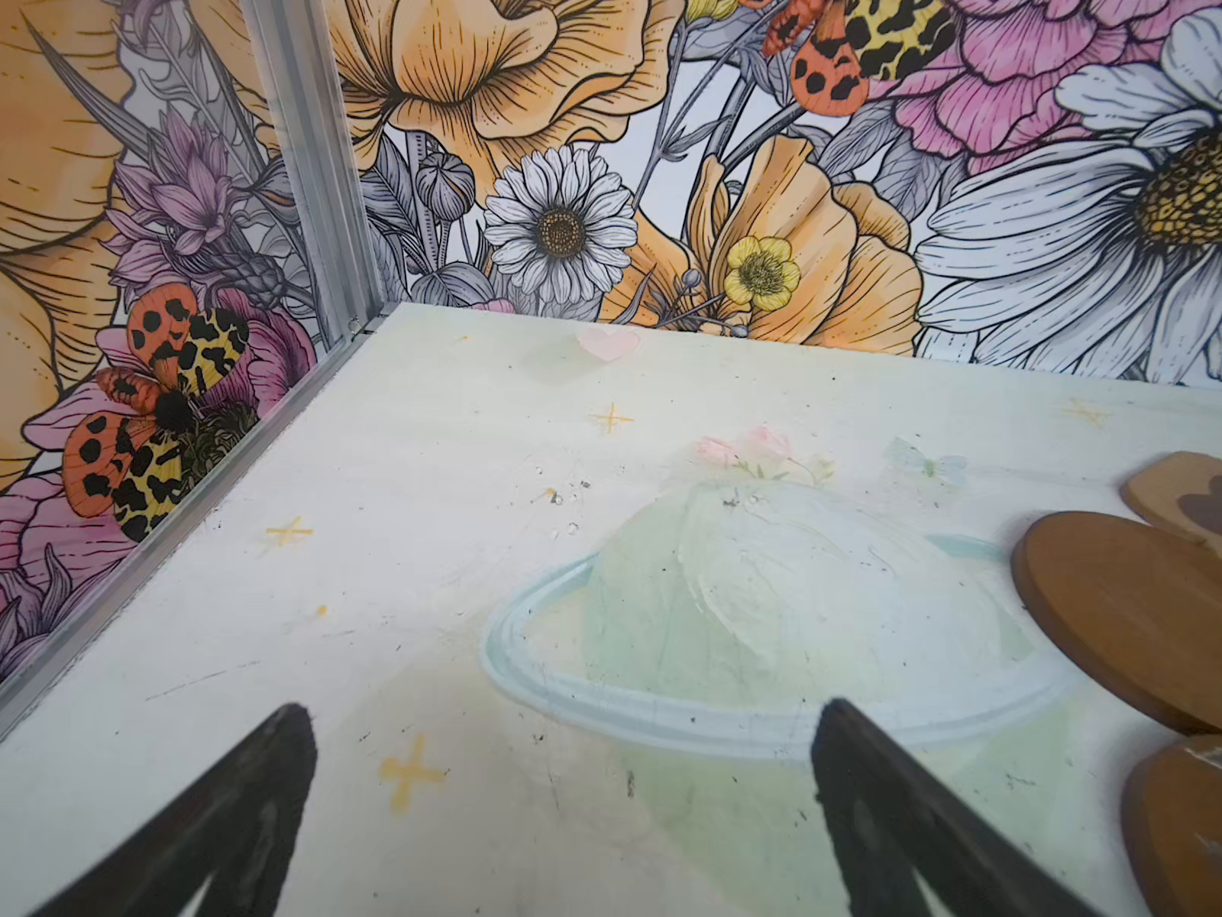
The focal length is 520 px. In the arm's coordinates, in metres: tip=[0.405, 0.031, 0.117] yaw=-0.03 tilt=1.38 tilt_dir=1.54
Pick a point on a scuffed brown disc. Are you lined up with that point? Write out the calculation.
Scuffed brown disc: at (1147, 609)
Where the gripper would land if lowered straight down: (555, 909)
Gap right in the image ≈ 0.256 m
Gap up in the image ≈ 0.091 m
Image right, in the arm's axes = (cos(yaw), sin(yaw)) = (cos(-0.03), sin(-0.03)) = (1.000, -0.030)
Image up, in the arm's axes = (-sin(yaw), cos(yaw)) = (0.030, 1.000)
Move = gap right * image right + gap up * image up = 0.256 * (1.000, -0.030) + 0.091 * (0.030, 1.000) = (0.259, 0.083) m
Goal = tip + move = (0.405, 0.031) + (0.259, 0.083) = (0.664, 0.114) m
Length of the move = sqrt(0.259^2 + 0.083^2) = 0.272 m
Lined up (within 0.02 m)? 0.272 >= 0.02, so no
